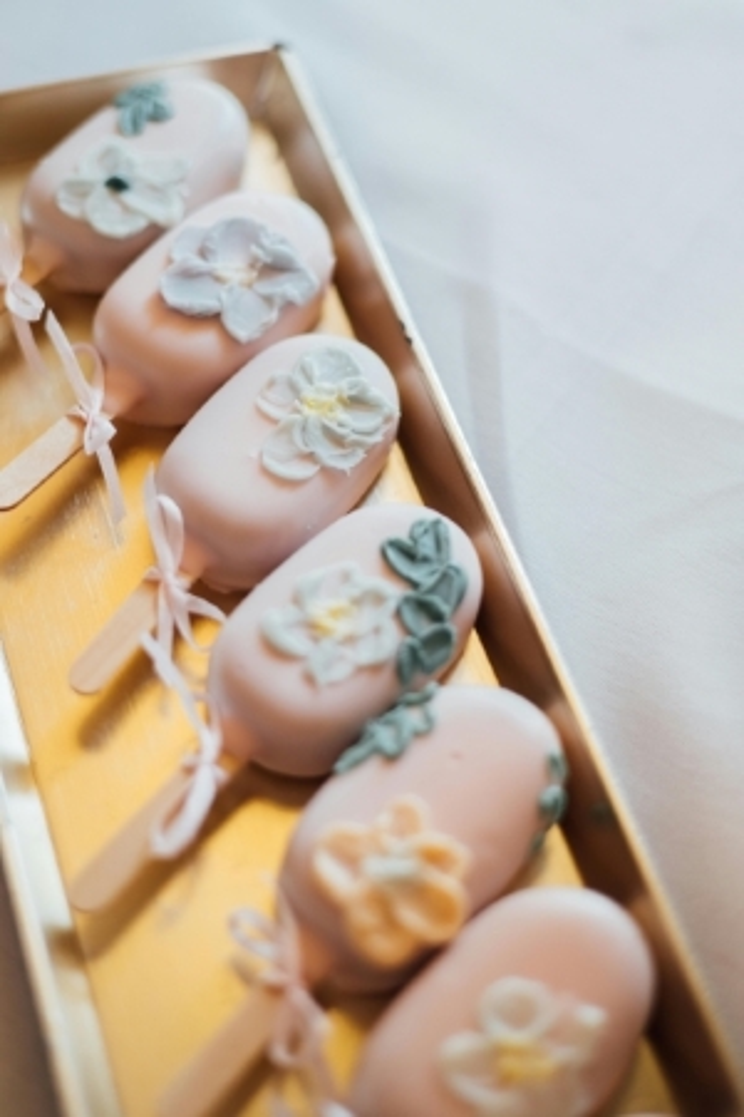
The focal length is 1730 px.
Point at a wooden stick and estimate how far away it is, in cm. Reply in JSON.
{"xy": [132, 845], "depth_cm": 35.0}
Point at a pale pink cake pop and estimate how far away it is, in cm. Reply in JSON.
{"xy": [308, 668], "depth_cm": 34.9}
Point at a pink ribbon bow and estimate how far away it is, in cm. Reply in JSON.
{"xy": [194, 763], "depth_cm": 35.5}
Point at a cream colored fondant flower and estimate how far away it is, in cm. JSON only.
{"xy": [393, 882], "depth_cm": 32.3}
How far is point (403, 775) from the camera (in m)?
0.335
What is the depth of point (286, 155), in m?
0.461
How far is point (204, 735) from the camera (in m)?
0.354
